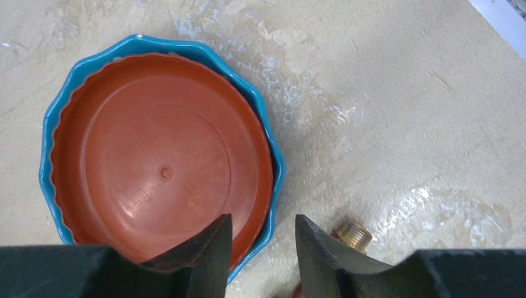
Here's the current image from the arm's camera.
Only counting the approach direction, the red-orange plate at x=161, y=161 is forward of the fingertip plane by seven centimetres.
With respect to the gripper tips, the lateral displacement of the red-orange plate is eight centimetres left.
